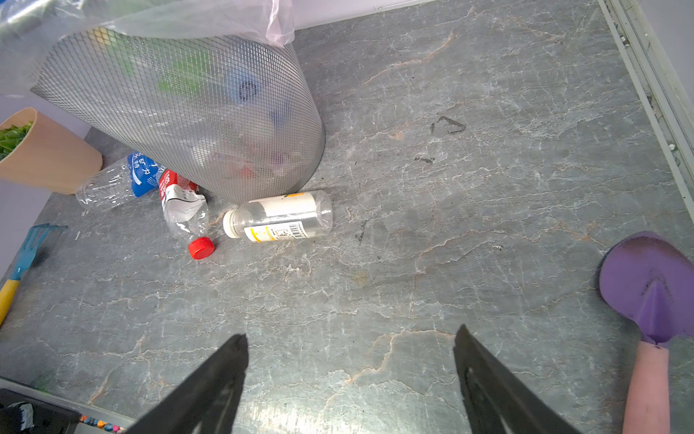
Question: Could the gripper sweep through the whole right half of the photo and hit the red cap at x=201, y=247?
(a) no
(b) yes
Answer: (a)

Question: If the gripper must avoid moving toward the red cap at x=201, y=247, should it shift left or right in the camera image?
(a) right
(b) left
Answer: (a)

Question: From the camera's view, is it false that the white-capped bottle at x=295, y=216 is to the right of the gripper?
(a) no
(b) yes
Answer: (b)

